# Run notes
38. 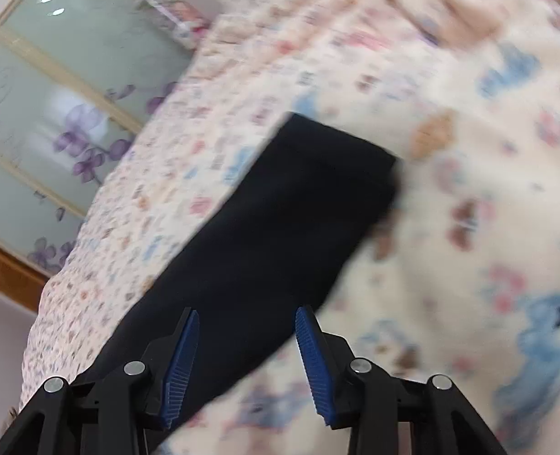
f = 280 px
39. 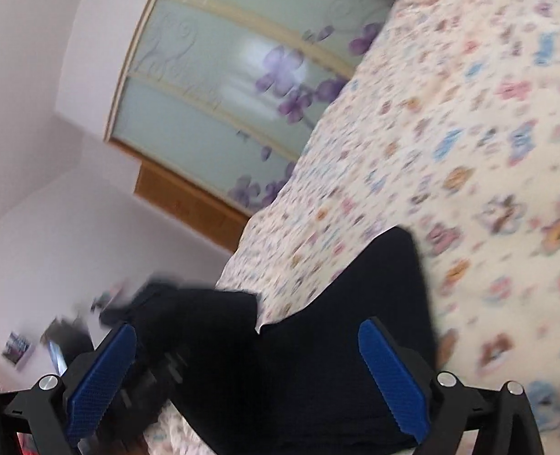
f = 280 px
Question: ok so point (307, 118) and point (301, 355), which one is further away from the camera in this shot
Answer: point (307, 118)

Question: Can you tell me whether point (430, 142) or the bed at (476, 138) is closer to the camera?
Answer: bed at (476, 138)

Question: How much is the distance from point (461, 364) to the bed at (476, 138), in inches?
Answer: 8.7

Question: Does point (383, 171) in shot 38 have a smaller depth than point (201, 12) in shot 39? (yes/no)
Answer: yes

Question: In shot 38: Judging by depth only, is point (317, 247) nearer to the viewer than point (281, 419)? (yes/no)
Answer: no

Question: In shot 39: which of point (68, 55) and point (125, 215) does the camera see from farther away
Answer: point (125, 215)

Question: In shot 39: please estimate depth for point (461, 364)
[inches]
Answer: 5.3

